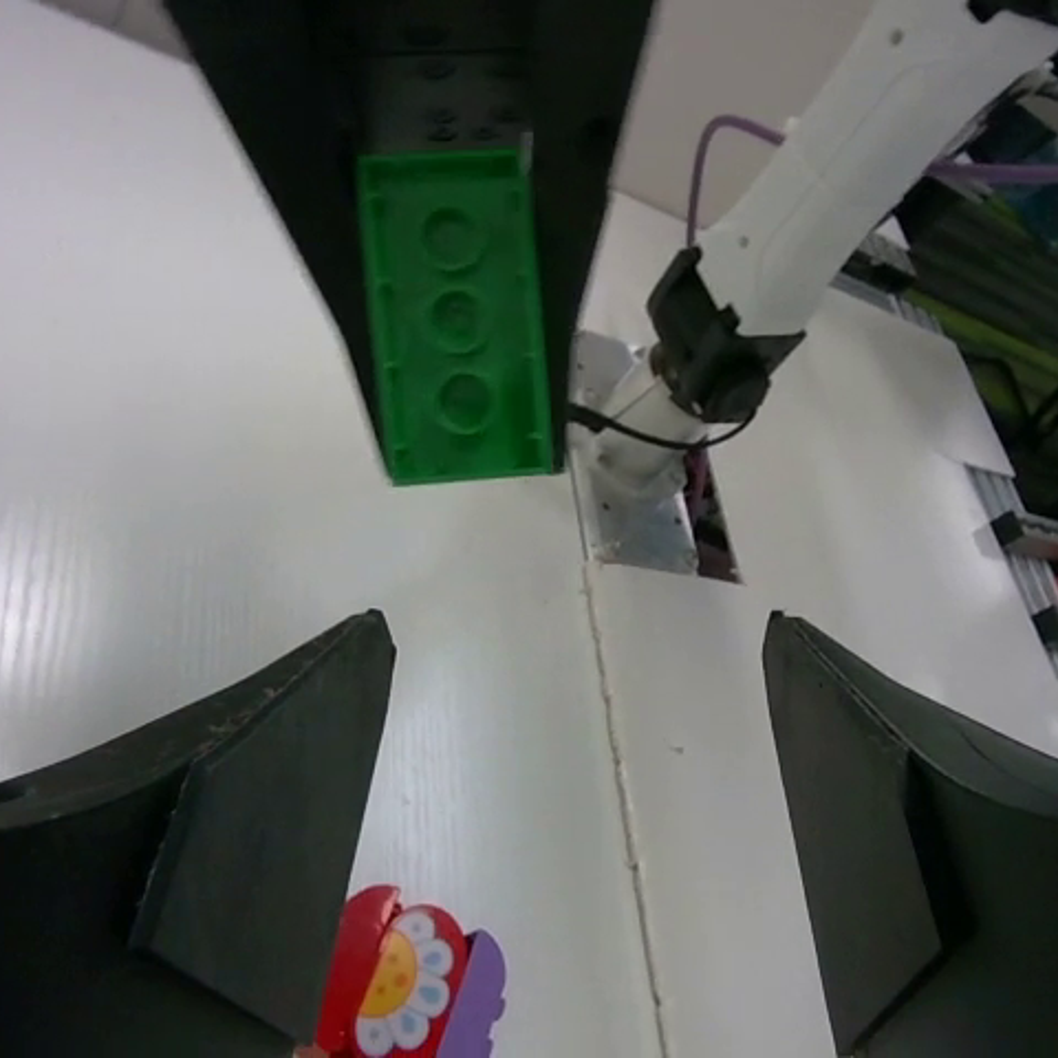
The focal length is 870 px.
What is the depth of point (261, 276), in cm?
51.7
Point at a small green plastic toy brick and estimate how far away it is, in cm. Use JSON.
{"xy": [444, 219], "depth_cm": 17.0}
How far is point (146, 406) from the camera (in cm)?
43.4
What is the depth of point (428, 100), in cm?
18.2
